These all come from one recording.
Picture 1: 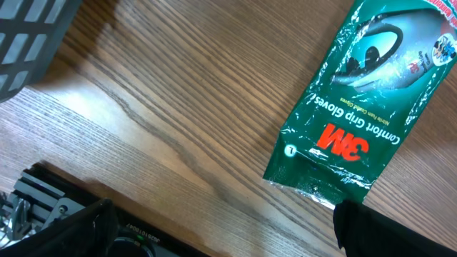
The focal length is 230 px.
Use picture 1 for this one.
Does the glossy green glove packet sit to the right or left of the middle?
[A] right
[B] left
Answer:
A
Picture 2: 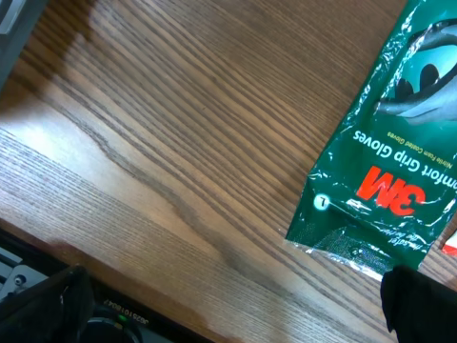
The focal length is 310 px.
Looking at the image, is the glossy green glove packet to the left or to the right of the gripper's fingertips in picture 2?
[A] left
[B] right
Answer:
B
